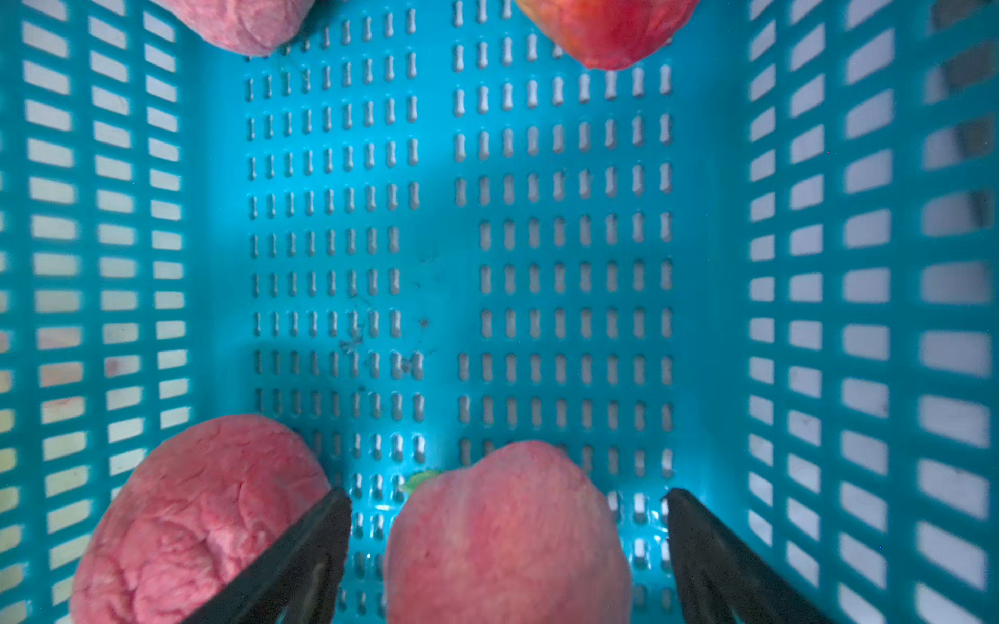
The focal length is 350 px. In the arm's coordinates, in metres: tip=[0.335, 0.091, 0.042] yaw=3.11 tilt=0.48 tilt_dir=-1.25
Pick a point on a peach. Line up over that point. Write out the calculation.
Peach: pixel (508, 540)
Spot straight below the gripper: (505, 509)
Error right in the image ≈ 0.003 m
Error up in the image ≈ 0.000 m
Image right, in the arm's axes = (cos(yaw), sin(yaw)) = (cos(3.11), sin(3.11)) = (-1.000, 0.032)
Image up, in the arm's axes = (-sin(yaw), cos(yaw)) = (-0.032, -1.000)
Move = error right × image right + error up × image up = 0.003 × (-1.000, 0.032) + 0.000 × (-0.032, -1.000) = (-0.003, 0.000) m
Goal = tip + move = (0.335, 0.091) + (-0.003, 0.000) = (0.332, 0.091) m
Length of the move = √((-0.003)² + 0.000²) = 0.003 m
Lined up before the move (within 0.02 m)? 0.003 < 0.02, so yes
